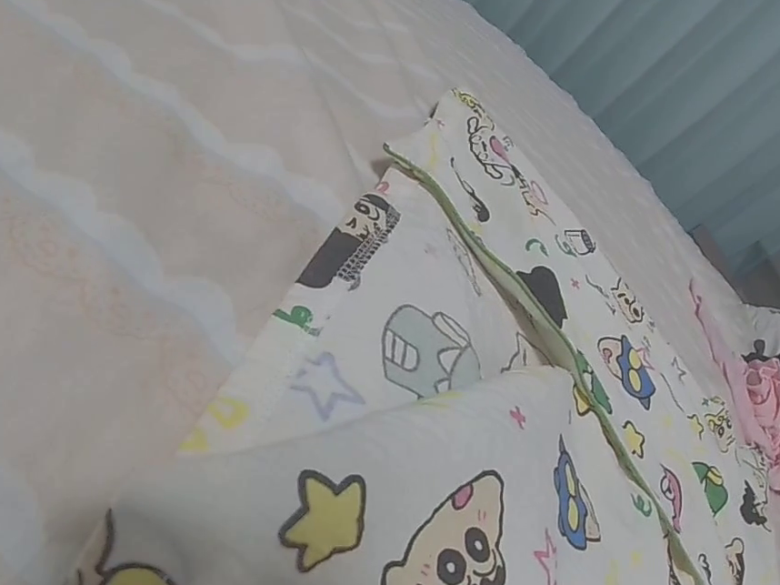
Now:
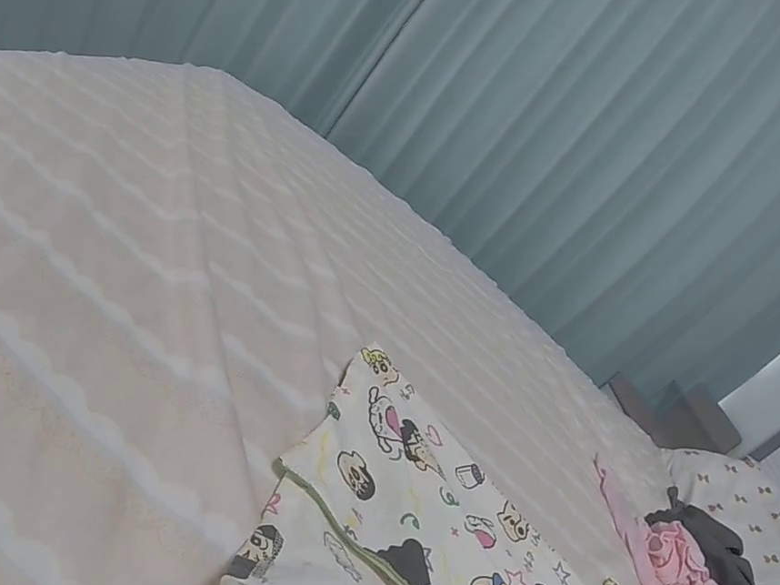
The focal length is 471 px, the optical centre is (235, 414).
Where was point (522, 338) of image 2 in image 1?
[608, 155]
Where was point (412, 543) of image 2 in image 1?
[543, 270]
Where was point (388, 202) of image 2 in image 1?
[455, 4]
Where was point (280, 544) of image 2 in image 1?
[395, 219]
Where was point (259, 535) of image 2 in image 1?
[367, 203]
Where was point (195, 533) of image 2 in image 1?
[279, 192]
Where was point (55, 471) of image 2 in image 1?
[91, 113]
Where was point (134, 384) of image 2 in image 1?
[190, 56]
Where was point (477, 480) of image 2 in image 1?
[588, 248]
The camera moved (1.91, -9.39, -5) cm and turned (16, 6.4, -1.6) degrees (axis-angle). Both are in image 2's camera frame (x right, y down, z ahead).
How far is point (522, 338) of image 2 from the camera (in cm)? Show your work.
In image 1: (608, 155)
Lens distortion: too large to triangulate
Estimated depth ≈ 89.8 cm
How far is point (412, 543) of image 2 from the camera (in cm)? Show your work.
In image 1: (543, 270)
Lens distortion: too large to triangulate
Estimated depth ≈ 31.0 cm
